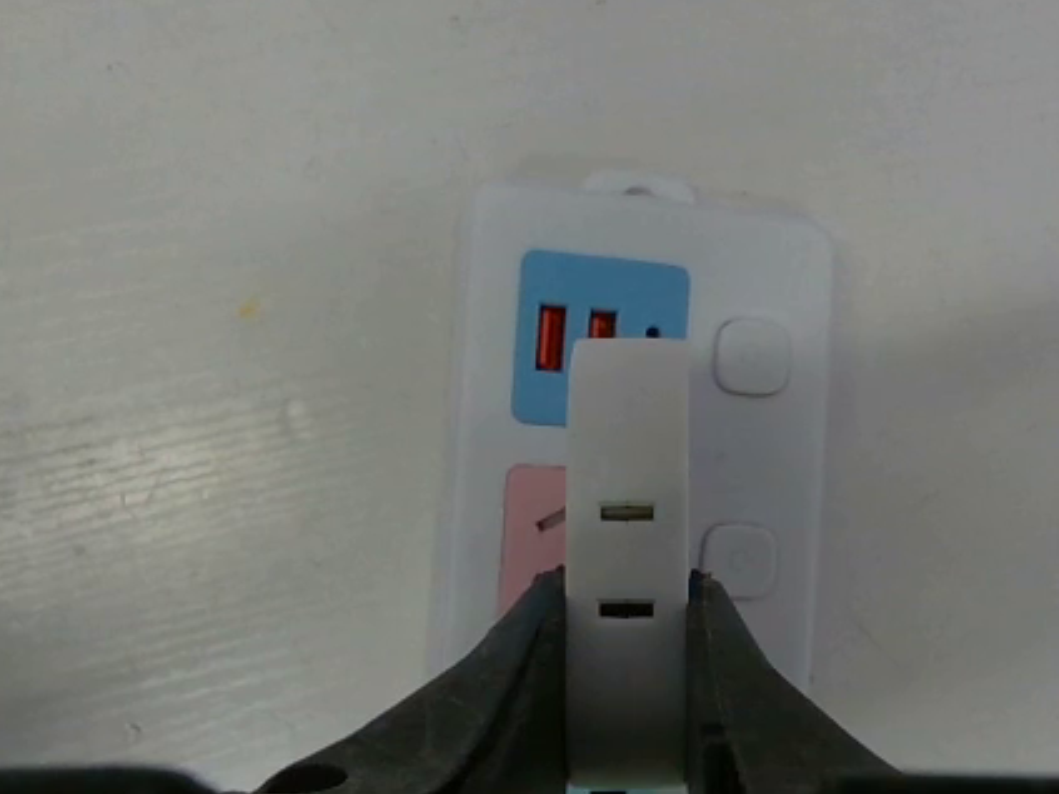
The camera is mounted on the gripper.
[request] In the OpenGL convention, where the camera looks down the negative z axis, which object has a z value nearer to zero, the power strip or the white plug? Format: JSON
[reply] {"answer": "the white plug"}
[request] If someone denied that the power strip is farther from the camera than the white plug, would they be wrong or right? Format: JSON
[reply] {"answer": "wrong"}
